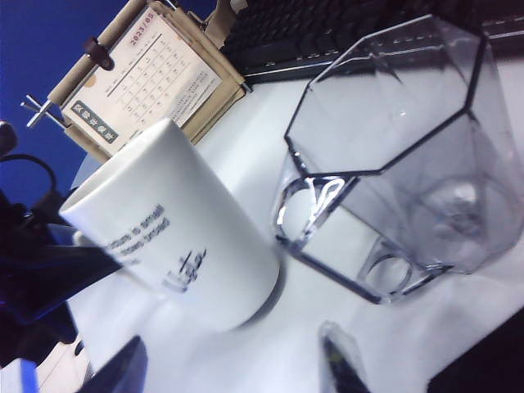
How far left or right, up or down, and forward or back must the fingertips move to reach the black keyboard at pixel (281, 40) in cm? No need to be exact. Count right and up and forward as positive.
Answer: +2, +2, +35
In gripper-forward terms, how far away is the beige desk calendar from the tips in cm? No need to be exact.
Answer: 39
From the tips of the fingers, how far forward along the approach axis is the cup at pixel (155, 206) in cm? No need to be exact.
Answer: 10
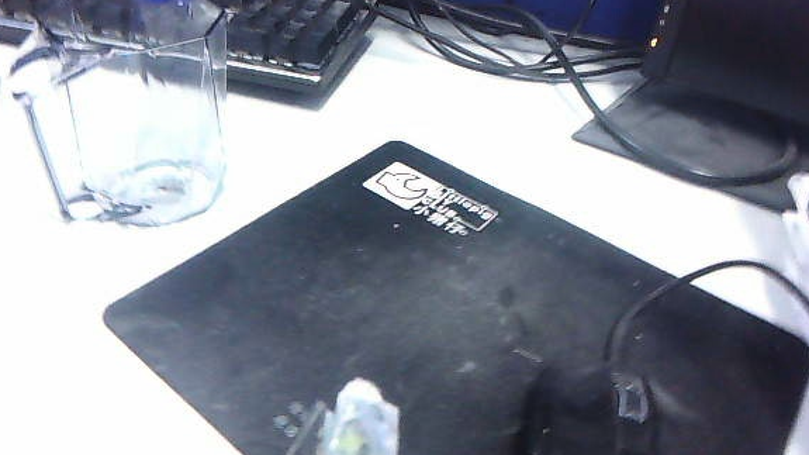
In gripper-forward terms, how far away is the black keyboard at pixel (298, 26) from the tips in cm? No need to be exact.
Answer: 37
